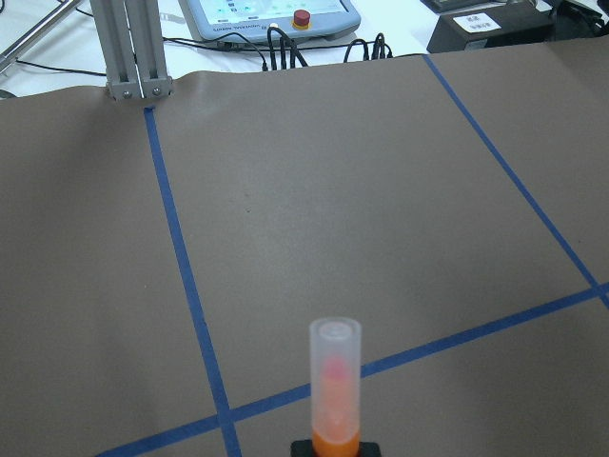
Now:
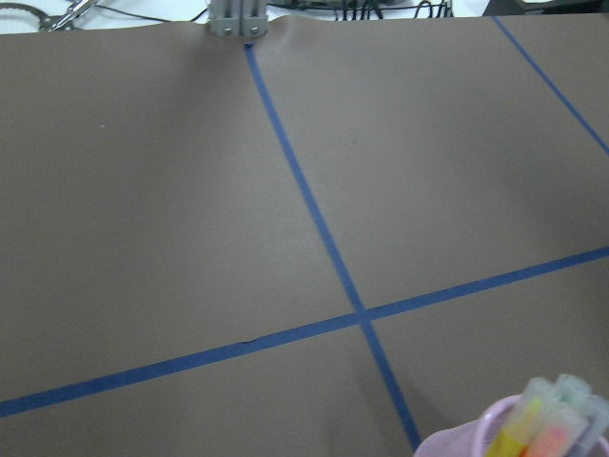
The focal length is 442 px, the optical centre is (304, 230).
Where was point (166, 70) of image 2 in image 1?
[55, 141]
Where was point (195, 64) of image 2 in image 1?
[88, 131]
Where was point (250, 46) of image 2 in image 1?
[151, 108]
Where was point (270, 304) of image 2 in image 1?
[123, 407]
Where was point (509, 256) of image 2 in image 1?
[405, 335]
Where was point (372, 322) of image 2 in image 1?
[235, 424]
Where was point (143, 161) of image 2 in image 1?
[11, 246]
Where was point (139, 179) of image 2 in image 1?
[3, 267]
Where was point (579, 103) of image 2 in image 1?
[508, 149]
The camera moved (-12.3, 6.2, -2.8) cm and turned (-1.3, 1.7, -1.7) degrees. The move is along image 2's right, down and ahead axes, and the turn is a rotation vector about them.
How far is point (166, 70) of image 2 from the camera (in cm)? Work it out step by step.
Same point in image 1: (55, 141)
Lens distortion: small
Corrected for the turn = (55, 141) rotated by (1.3, -1.7, 1.7) degrees = (39, 121)
Shift in x = 39 - 166 = -127 px
Pixels from centre = 39 - 304 = -265 px
Depth = (focal length * move right - pixels from centre * move ahead) / shift = (442 * (-12.3) - (-265) * (-2.8)) / (-127) = (-5436.6 - 742) / (-127) = -6178.6 / (-127) = 48.7 cm
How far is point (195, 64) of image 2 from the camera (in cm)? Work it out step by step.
Same point in image 1: (88, 131)
Lens distortion: small
Corrected for the turn = (88, 131) rotated by (1.3, -1.7, 1.7) degrees = (74, 112)
Shift in x = 74 - 195 = -121 px
Pixels from centre = 74 - 304 = -230 px
Depth = (focal length * move right - pixels from centre * move ahead) / shift = (442 * (-12.3) - (-230) * (-2.8)) / (-121) = (-5436.6 - 644) / (-121) = -6080.6 / (-121) = 50.3 cm
